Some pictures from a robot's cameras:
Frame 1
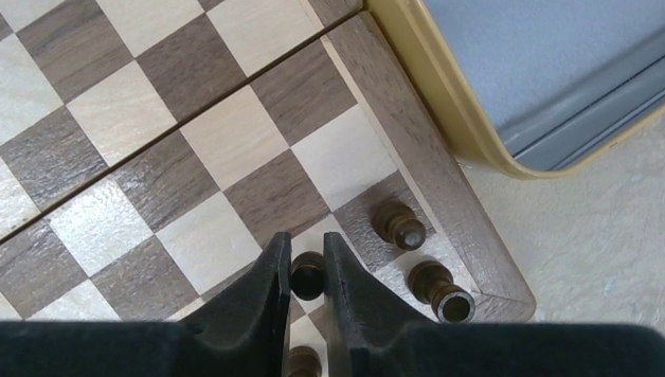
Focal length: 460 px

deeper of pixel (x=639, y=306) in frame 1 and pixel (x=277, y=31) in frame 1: Pixel (x=639, y=306) in frame 1
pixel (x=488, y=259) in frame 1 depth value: 18.9 centimetres
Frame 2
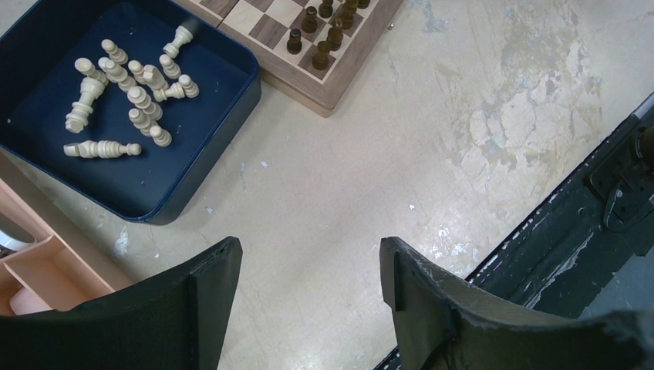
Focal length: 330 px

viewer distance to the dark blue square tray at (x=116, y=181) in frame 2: 31.8 centimetres
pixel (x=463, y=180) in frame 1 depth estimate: 18.4 centimetres
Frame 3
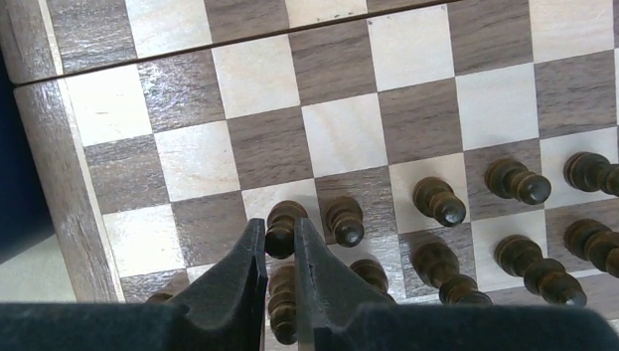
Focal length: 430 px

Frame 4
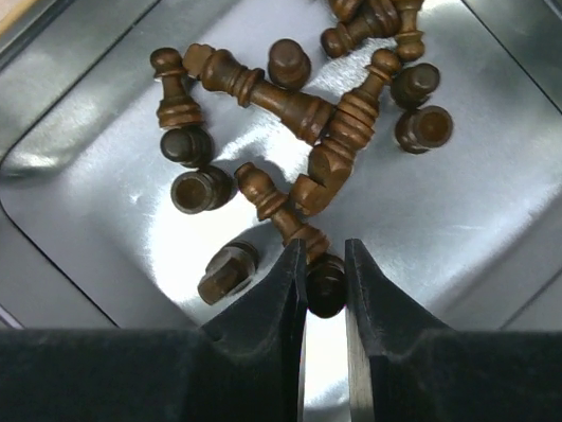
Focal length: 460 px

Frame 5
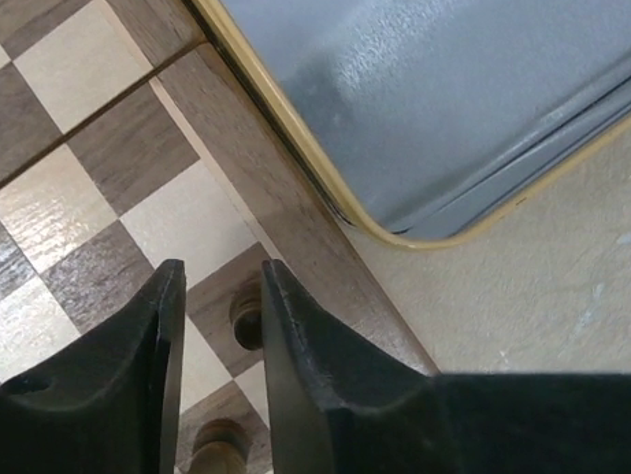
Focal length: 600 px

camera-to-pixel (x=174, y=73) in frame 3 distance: 16.9 centimetres
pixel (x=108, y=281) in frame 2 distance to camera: 27.0 centimetres
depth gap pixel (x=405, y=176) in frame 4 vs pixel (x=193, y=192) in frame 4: 2.4 centimetres
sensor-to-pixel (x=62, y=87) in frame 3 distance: 16.9 centimetres
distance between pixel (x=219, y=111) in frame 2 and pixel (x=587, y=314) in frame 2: 45.9 centimetres
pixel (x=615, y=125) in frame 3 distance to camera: 17.7 centimetres
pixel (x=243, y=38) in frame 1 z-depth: 16.7 centimetres
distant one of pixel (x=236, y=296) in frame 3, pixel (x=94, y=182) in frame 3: Pixel (x=94, y=182) in frame 3
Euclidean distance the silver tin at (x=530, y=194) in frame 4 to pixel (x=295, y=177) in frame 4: 9.2 centimetres
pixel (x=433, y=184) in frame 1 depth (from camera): 18.2 centimetres
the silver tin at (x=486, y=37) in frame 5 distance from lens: 19.9 centimetres
